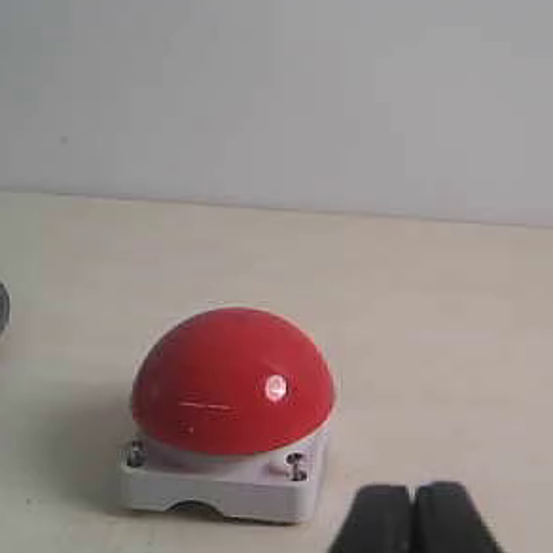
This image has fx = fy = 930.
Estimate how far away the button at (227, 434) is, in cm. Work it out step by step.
Real span ≈ 9.1 cm
Opposite edges: (217, 511), (246, 307)
Span in pixels = √((246 - 217)² + (511 - 307)²) = 206 px
Distance from the camera = focal length · real span / span in pixels = 930 · 9.1 / 206 = 41.1 cm
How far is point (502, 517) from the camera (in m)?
0.421
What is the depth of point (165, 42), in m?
0.682
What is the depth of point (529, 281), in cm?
63.0
